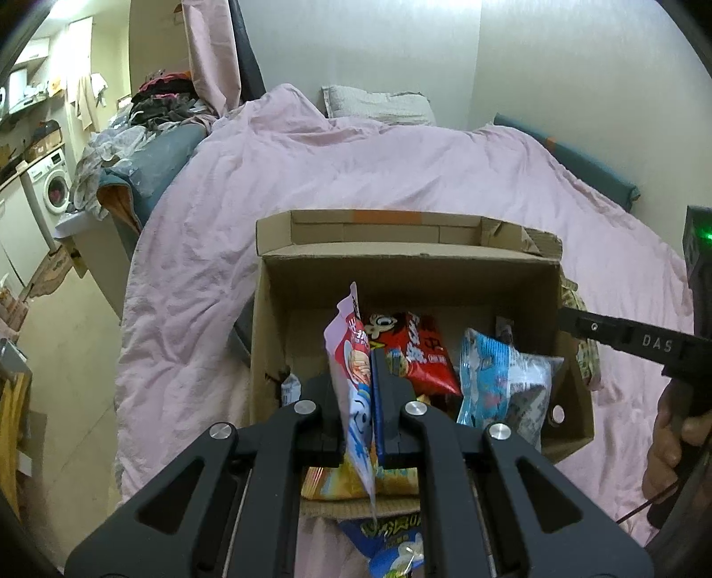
The photo places the spot at pixel (x=366, y=267) at a depth of 21.5 centimetres.
The range from the camera to the spot at pixel (x=548, y=433) is 21.0 centimetres.
The camera depth at the spot at pixel (x=414, y=296) is 27.1 centimetres.
Measured from the camera, the spot at pixel (x=535, y=292) is 25.9 centimetres away.
Comparing the spot at pixel (x=349, y=214) and the spot at pixel (x=278, y=286), the smaller distance from the camera belongs to the spot at pixel (x=278, y=286).
Relative to the camera, the spot at pixel (x=515, y=141) sits at a depth of 90.5 centimetres.
